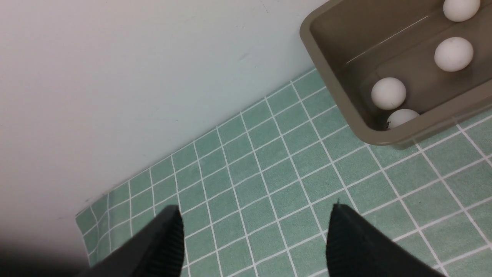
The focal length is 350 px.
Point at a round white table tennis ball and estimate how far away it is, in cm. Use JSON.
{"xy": [388, 93], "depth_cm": 42.4}
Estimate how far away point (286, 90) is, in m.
0.548
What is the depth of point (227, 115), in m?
0.572
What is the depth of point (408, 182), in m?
0.394
